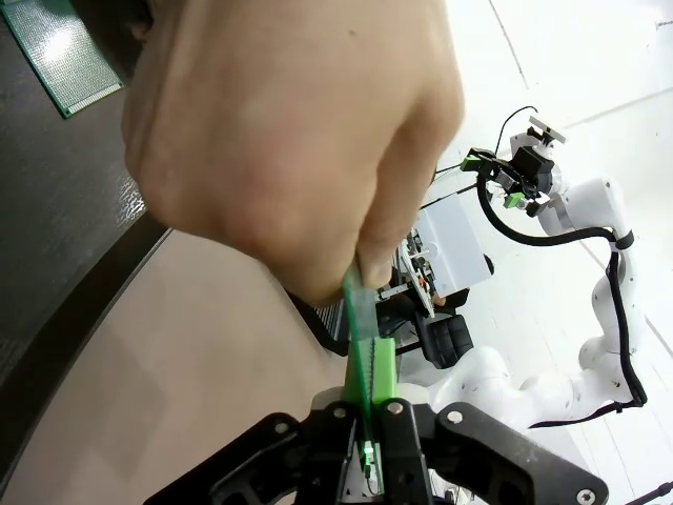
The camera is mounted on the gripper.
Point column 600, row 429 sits 2.08 meters from the camera.
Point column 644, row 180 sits 3.51 meters from the camera.
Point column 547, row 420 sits 0.70 meters from the camera.
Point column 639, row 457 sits 1.74 meters from the camera.
